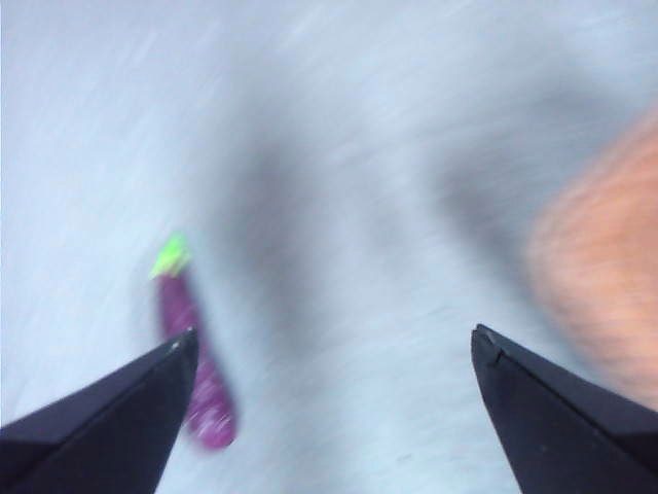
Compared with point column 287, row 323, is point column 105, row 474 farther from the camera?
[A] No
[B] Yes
A

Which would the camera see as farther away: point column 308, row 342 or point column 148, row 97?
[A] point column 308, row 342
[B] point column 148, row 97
B

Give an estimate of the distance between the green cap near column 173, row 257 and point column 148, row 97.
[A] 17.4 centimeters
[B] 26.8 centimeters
A

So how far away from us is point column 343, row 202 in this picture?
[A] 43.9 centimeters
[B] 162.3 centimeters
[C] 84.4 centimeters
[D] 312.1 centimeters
A

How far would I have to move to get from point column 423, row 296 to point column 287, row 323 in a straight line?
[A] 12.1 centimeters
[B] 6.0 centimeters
A

